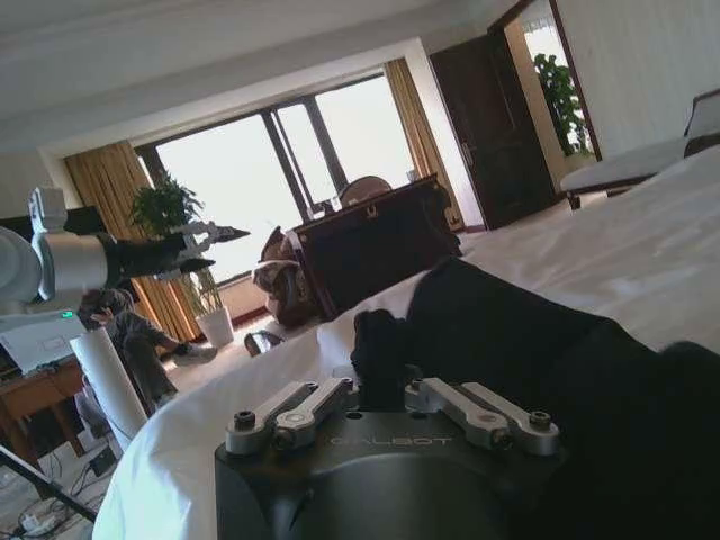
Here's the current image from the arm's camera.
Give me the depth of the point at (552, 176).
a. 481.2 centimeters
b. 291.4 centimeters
a. 481.2 centimeters
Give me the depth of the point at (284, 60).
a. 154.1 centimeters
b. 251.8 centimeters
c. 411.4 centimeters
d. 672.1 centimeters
c. 411.4 centimeters
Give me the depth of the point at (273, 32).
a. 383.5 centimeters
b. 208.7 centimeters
a. 383.5 centimeters
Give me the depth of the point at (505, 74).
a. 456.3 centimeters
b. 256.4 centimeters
a. 456.3 centimeters
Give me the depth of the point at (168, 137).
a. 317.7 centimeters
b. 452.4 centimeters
b. 452.4 centimeters
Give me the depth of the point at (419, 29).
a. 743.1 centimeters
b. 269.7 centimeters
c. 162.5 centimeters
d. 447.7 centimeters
d. 447.7 centimeters
